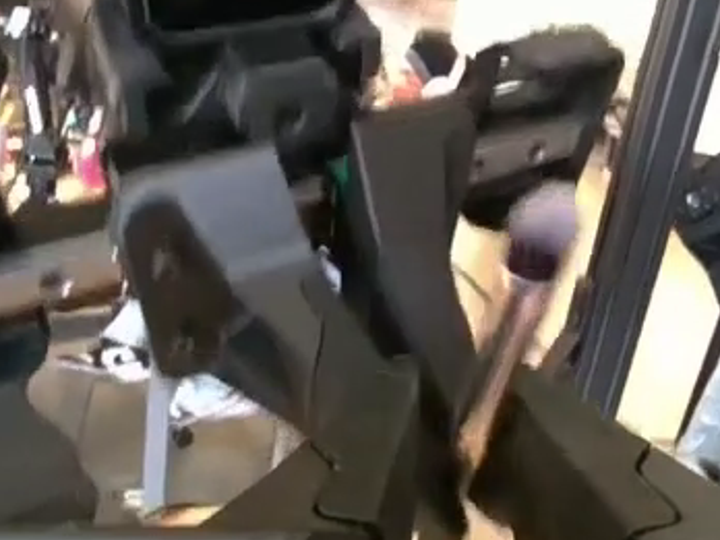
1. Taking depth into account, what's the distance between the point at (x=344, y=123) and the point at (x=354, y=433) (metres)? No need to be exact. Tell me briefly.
Roughly 0.09 metres.
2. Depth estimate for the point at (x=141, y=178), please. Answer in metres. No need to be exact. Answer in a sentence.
It's 0.13 metres away.
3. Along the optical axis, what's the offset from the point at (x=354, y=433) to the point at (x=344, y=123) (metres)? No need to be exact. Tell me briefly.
Around 0.08 metres deeper.
